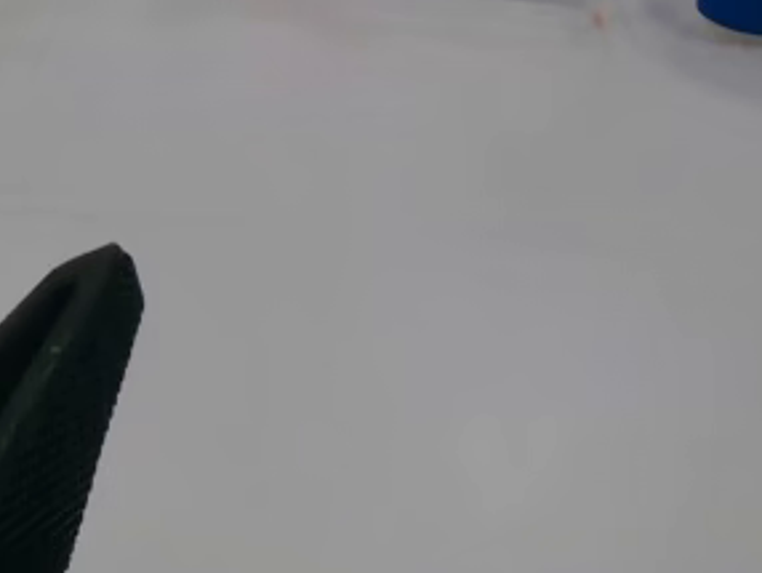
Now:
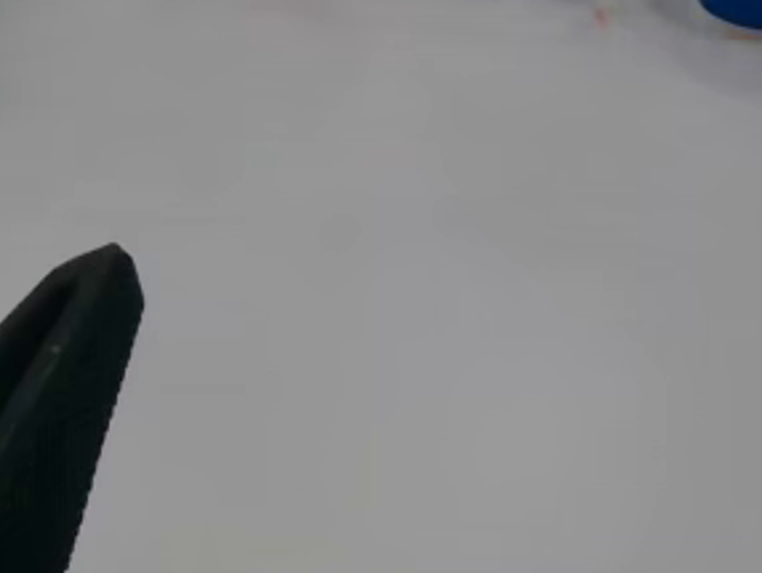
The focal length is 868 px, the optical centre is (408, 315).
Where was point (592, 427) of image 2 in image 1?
[591, 426]
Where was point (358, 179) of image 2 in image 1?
[359, 182]
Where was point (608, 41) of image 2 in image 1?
[607, 46]
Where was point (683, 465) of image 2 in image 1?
[680, 463]
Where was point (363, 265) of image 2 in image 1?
[364, 266]
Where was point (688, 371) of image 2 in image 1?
[685, 371]
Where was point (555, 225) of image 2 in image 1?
[554, 227]
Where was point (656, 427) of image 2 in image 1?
[654, 426]
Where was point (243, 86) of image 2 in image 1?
[245, 90]
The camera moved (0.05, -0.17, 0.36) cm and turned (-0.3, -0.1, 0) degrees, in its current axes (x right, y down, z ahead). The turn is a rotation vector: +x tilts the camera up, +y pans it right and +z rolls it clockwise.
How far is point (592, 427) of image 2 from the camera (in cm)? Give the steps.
In image 1: (591, 426)
Lens distortion: small
Without the rotation = (591, 426) rotated by (0.3, 0.1, 0) degrees = (592, 421)
Parallax in y = 421 - 427 = -6 px, too small to triangulate
Depth by eye ≈ 28.7 cm
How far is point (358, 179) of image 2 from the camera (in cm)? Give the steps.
In image 1: (359, 182)
Lens distortion: small
Without the rotation = (359, 182) rotated by (0.3, 0.1, 0) degrees = (360, 177)
Parallax in x = 360 - 358 = 2 px, too small to triangulate
Depth by eye ≈ 37.3 cm
